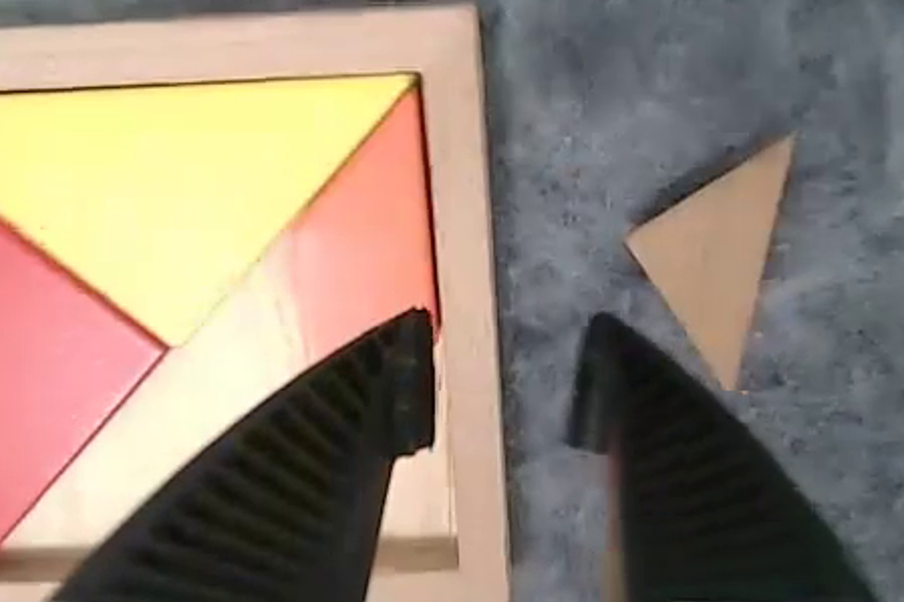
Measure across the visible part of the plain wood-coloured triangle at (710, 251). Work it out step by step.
Physical size ≈ 2.5 cm
Opposite edges: (632, 233), (765, 264)
Size in the image = √((765 - 632)² + (264 - 233)²) = 137 px
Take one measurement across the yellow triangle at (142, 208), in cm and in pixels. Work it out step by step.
Physical size ≈ 4.8 cm
Opposite edges: (136, 87), (148, 328)
Size in the image = √((148 - 136)² + (328 - 87)²) = 241 px
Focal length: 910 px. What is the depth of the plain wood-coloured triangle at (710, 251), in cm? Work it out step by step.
Depth = focal length · physical size / size in the image = 910 · 2.5 / 137 = 16.6 cm
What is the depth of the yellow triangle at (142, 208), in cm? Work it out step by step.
Depth = focal length · physical size / size in the image = 910 · 4.8 / 241 = 18.1 cm
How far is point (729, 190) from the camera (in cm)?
16.7
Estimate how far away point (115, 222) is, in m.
0.174
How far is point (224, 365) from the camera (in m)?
0.185
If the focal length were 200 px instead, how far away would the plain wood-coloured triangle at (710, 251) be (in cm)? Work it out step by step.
Depth = focal length · physical size / size in the image = 200 · 2.5 / 137 = 3.6 cm
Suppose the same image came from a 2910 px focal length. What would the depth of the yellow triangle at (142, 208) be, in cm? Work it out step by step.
Depth = focal length · physical size / size in the image = 2910 · 4.8 / 241 = 58.0 cm
